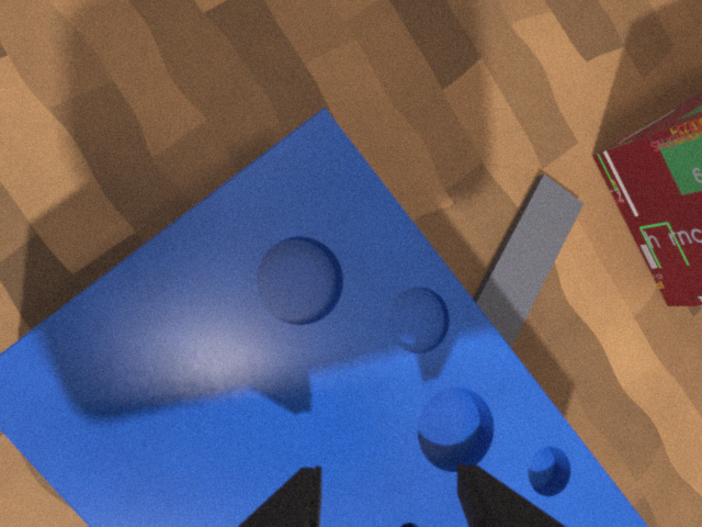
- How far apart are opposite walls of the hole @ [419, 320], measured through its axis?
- Approx. 2.0 cm
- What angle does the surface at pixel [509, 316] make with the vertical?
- Approx. 90°
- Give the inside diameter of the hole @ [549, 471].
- Approx. 1.5 cm
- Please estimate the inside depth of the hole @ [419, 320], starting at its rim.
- Approx. 0.4 cm
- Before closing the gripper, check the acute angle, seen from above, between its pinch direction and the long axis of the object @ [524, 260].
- Approx. 58°
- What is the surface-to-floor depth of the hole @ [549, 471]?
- Approx. 0.9 cm
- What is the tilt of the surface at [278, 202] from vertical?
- Approx. 90°
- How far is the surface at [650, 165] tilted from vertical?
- Approx. 0°
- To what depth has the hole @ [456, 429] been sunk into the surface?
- Approx. 0.9 cm
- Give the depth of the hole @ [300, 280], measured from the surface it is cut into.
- Approx. 0.8 cm
